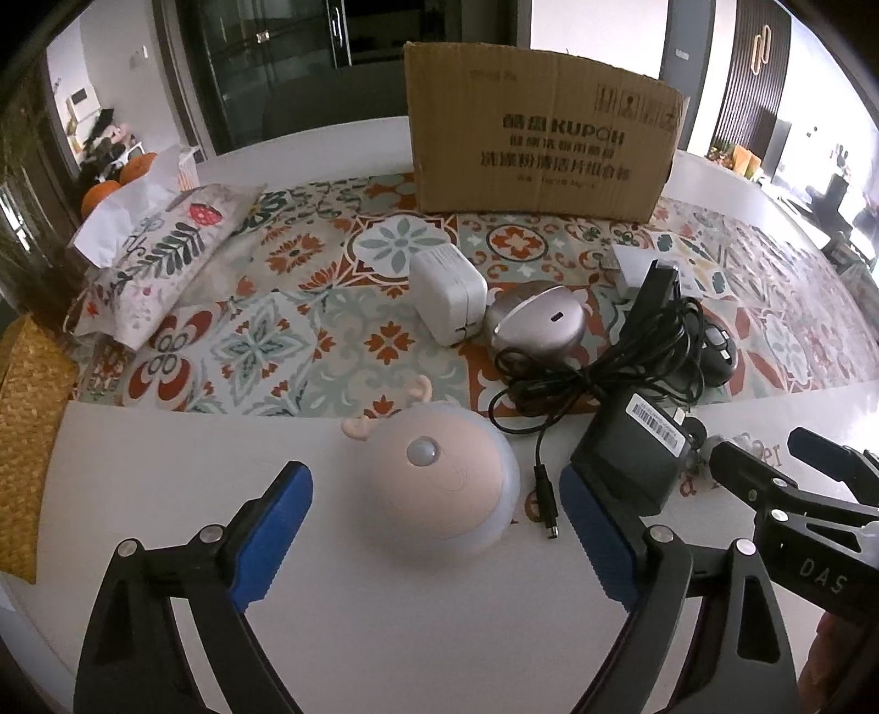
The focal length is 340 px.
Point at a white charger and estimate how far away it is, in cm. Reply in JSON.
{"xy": [450, 293], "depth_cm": 16.2}
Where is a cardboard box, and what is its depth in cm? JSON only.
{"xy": [511, 129], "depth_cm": 20.2}
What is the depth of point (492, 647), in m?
0.11
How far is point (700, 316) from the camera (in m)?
0.16
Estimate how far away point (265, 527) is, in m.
0.08
